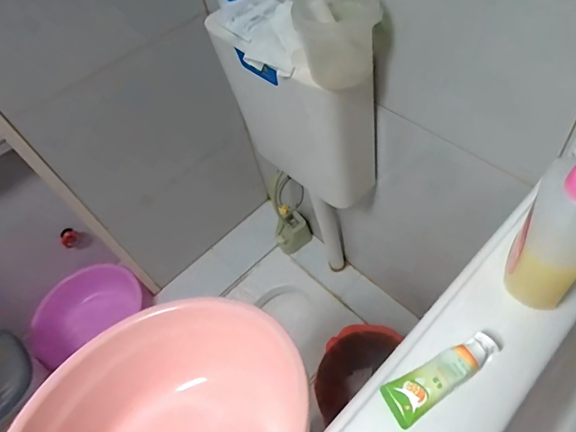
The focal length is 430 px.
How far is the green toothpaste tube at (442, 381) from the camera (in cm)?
45.7
